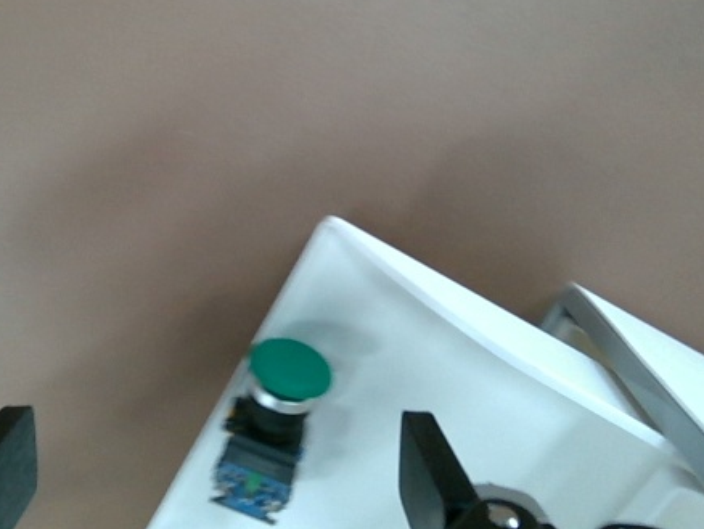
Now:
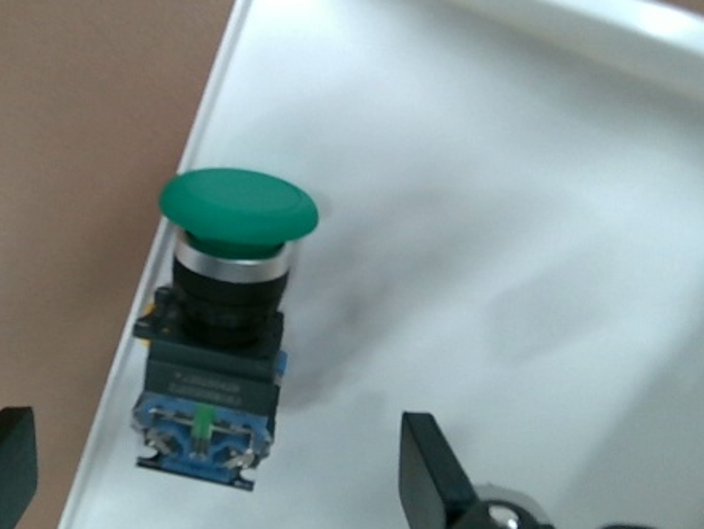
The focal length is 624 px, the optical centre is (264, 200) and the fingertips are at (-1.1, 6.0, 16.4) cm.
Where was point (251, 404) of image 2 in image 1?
[281, 477]
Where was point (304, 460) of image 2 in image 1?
[309, 510]
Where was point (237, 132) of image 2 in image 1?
[297, 320]
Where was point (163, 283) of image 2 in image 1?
[239, 397]
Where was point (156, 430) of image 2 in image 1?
[224, 482]
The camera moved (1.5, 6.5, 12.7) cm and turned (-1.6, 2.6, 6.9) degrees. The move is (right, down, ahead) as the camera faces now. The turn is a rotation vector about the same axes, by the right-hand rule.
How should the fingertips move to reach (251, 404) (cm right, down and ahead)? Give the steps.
Match in image 1: (281, 477)
Lens distortion: small
With the camera's turn undone = (281, 477) rotated by (1.6, -2.6, -6.9) degrees = (284, 454)
Disparity in y = 454 - 404 = 50 px
Pixels from centre = 454 - 200 = 254 px
Depth = (focal length · move down - pixels from centre · move ahead) / disparity = (624 · 6.5 - 254 · 12.7) / 50 = (4056 - 3225.8) / 50 = 830.2 / 50 = 16.6 cm
Right of the camera = (x - centre x) · depth / focal length = (251 - 264) · 16.6 / 624 = -0.3 cm
Down from the camera = (y - centre y) · depth / focal length = (404 - 200) · 16.6 / 624 = 5.4 cm
Offset = (right, down, depth) - fingertips = (-0.3, 5.4, 16.6) - (-1.1, 6.0, 16.4) = (0.8, -0.6, 0.2) cm
Would the fingertips close on that exact spot? yes
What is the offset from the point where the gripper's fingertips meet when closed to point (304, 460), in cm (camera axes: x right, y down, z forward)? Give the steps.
Match in image 1: (309, 510)
Lens distortion: small, but the parallax is too slight for a reliable depth
Estimated depth ≈ 21.2 cm
Right of the camera = (x - centre x) · depth / focal length = (304 - 264) · 21.2 / 624 = 1.4 cm
Down from the camera = (y - centre y) · depth / focal length = (460 - 200) · 21.2 / 624 = 8.8 cm
Offset = (right, down, depth) - fingertips = (1.4, 8.8, 21.2) - (-1.1, 6.0, 16.4) = (2.5, 2.8, 4.8) cm
Would the fingertips close on that exact spot? no
